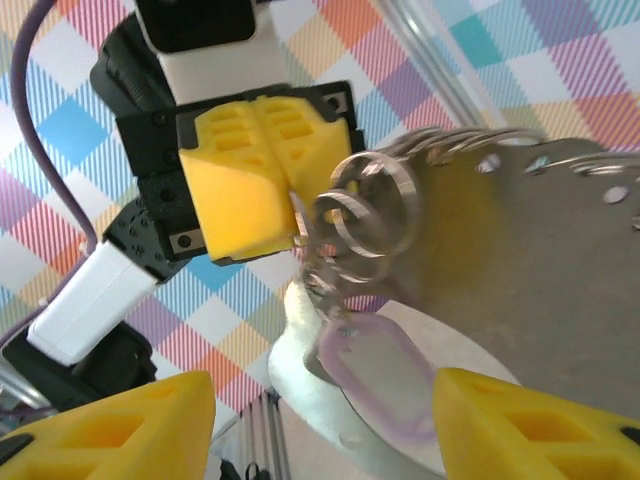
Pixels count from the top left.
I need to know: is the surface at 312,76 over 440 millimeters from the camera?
Yes.
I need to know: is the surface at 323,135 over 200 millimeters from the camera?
No.
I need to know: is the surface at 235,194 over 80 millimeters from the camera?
Yes.
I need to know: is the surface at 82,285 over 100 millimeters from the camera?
Yes.
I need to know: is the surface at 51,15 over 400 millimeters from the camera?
Yes.
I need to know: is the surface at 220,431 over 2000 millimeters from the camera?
No.
